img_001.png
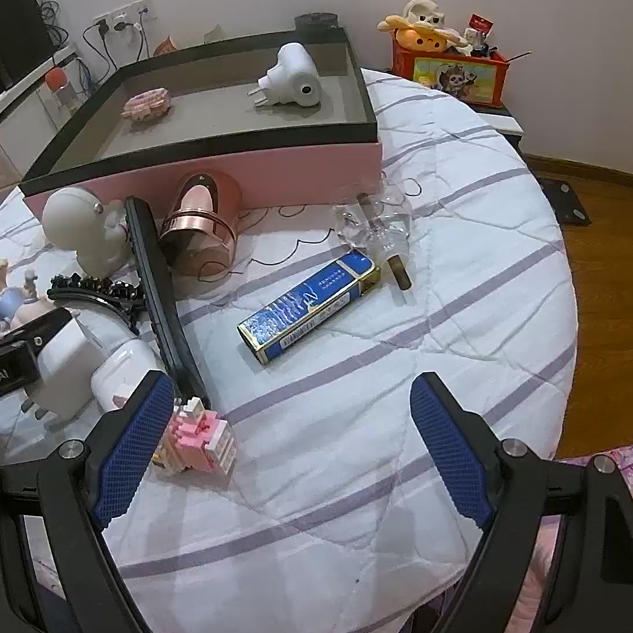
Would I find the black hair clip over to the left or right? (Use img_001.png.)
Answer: left
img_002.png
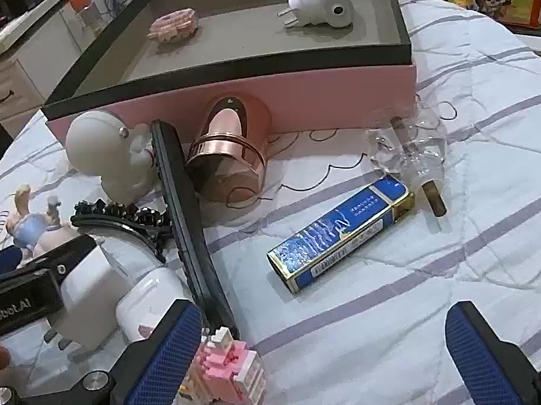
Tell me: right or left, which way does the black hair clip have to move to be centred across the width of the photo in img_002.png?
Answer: right
